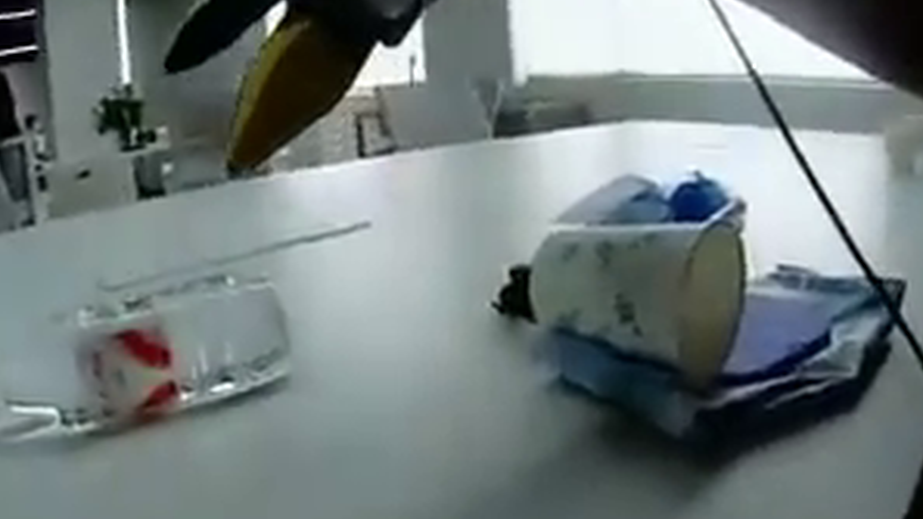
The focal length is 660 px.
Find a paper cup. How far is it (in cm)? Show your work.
Position in the image: (657, 287)
Edges: (614, 347), (665, 223)
Size in the image = √((665 - 614)² + (347 - 223)²) = 134 px
Physical size ≈ 5.7 cm
Distance from the camera = focal length × physical size / size in the image = 660 × 5.7 / 134 = 28.1 cm
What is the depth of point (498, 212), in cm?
73.5
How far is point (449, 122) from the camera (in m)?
2.200
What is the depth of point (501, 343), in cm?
37.7
